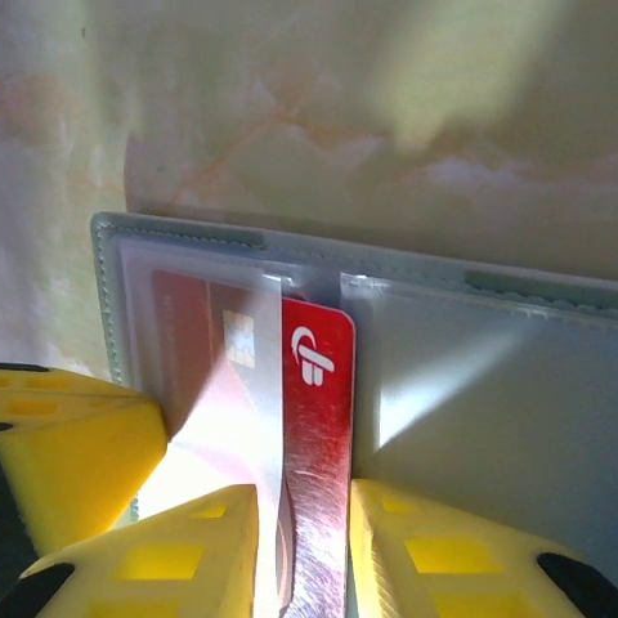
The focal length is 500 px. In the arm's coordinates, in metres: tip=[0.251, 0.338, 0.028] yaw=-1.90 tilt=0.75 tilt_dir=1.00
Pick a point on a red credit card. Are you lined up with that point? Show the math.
Red credit card: at (321, 386)
Spot straight below the gripper: (326, 489)
Error right in the image ≈ -0.001 m
Error up in the image ≈ 0.022 m
Image right, in the arm's axes = (cos(yaw), sin(yaw)) = (cos(-1.90), sin(-1.90)) = (-0.323, -0.946)
Image up, in the arm's axes = (-sin(yaw), cos(yaw)) = (0.946, -0.323)
Move = error right × image right + error up × image up = -0.001 × (-0.323, -0.946) + 0.022 × (0.946, -0.323) = (0.021, -0.006) m
New position = tip + move = (0.251, 0.338) + (0.021, -0.006) = (0.272, 0.332) m
Distance to move = √(0.021² + (-0.006)²) = 0.022 m
Lined up (within 0.02 m)? 0.022 ≥ 0.02, so no
